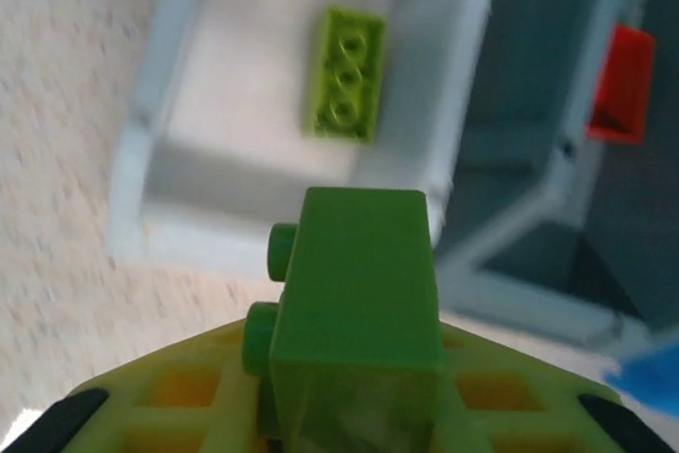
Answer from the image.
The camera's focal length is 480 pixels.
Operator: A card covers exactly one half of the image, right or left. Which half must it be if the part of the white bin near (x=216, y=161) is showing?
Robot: Right.
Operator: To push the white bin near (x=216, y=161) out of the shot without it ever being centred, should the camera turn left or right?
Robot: Right.
